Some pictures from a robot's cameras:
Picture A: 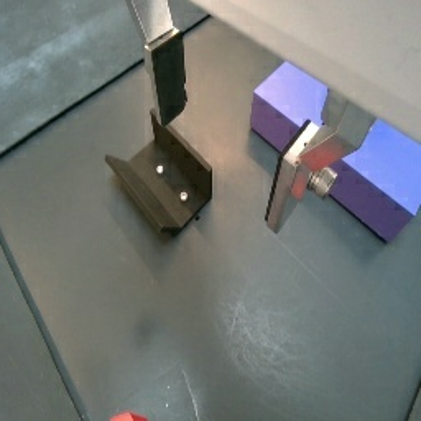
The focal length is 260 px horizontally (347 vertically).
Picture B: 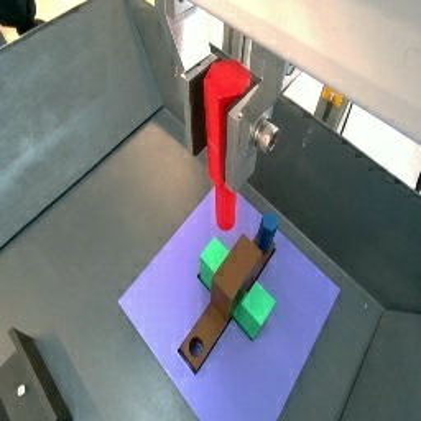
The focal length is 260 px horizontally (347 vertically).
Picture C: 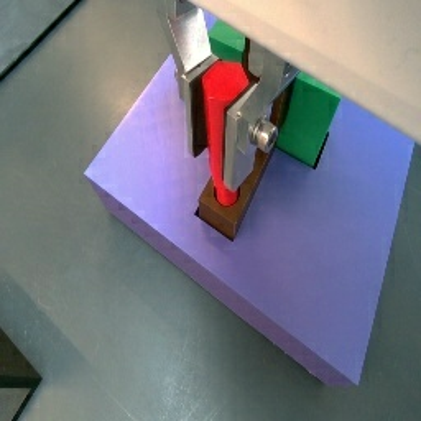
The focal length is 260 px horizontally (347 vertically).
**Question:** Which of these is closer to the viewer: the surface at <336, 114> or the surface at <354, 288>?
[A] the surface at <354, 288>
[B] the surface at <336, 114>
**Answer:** [A] the surface at <354, 288>

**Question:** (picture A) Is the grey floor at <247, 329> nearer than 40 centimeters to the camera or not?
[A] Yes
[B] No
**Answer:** [A] Yes

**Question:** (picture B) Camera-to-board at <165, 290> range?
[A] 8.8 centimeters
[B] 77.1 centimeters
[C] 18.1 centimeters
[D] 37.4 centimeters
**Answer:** [D] 37.4 centimeters

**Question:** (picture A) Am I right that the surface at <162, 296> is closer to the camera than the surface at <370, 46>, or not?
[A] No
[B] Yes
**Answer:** [A] No

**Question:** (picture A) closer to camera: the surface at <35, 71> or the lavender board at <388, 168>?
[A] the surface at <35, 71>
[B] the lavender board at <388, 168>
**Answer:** [B] the lavender board at <388, 168>

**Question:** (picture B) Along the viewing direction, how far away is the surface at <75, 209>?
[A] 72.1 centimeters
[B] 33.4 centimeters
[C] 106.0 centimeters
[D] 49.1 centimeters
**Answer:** [D] 49.1 centimeters

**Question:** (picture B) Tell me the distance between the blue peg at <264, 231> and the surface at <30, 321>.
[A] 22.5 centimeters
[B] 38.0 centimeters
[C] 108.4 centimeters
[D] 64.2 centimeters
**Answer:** [B] 38.0 centimeters

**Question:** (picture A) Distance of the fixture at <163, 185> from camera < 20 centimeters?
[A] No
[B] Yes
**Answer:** [A] No

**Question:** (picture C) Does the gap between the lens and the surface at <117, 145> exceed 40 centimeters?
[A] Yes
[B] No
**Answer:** [B] No

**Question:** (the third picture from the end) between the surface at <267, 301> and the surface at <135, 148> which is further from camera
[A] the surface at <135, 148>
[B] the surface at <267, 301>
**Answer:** [A] the surface at <135, 148>

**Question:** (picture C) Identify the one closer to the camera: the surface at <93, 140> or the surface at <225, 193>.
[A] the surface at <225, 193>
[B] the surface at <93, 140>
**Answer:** [A] the surface at <225, 193>

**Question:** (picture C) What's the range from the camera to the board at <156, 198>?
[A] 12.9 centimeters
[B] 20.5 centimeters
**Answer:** [B] 20.5 centimeters

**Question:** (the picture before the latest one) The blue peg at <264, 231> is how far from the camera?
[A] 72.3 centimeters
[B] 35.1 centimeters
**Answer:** [B] 35.1 centimeters

